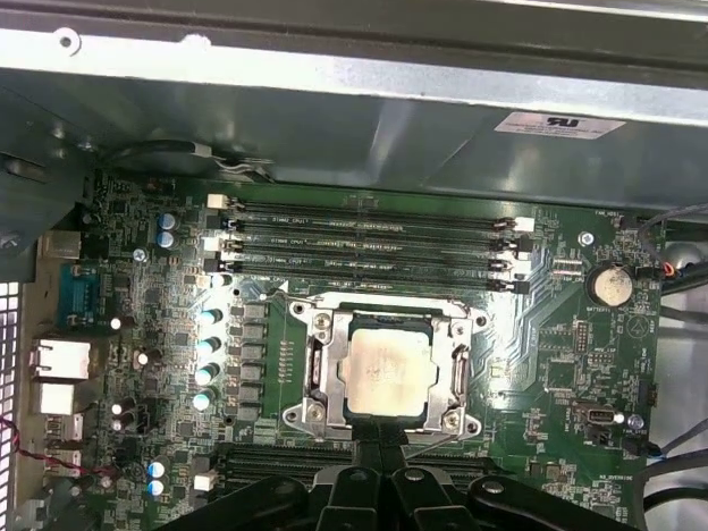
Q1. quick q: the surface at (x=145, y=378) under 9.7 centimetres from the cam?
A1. Nope

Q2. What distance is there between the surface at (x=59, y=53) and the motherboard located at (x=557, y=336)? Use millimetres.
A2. 236 millimetres

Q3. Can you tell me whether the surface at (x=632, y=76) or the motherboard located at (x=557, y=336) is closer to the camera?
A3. The surface at (x=632, y=76)

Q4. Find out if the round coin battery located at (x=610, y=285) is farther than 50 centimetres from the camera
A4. Nope

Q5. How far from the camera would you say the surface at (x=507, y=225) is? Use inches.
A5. 8.8 inches

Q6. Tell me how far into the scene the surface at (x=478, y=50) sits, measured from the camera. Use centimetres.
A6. 8.2 centimetres

